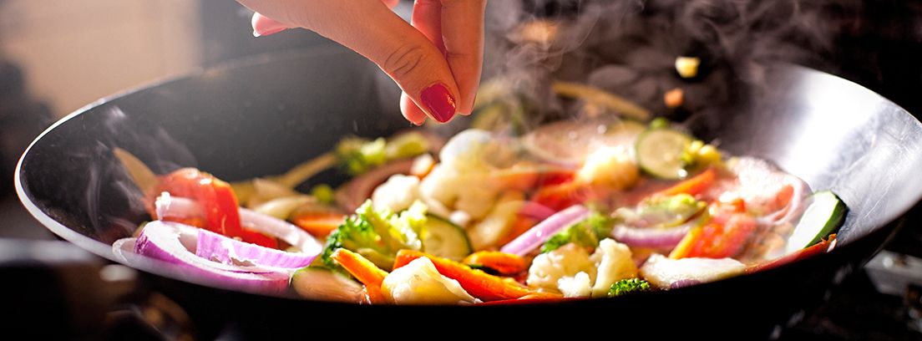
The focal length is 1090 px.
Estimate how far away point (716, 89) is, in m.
0.414
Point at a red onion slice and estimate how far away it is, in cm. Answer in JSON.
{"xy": [248, 222], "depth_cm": 35.9}
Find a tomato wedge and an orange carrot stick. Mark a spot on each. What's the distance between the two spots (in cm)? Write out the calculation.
Tomato wedge: at (210, 203), depth ≈ 34.6 cm
Orange carrot stick: at (469, 277), depth ≈ 31.1 cm
Difference across the image ≈ 8.5 cm
Depth difference = 34.6 - 31.1 = 3.5 cm
Distance = √(difference across the image² + depth difference²) = √(8.5² + 3.5²) = 9.2 cm
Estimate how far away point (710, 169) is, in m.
0.392
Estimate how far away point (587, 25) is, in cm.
45.7
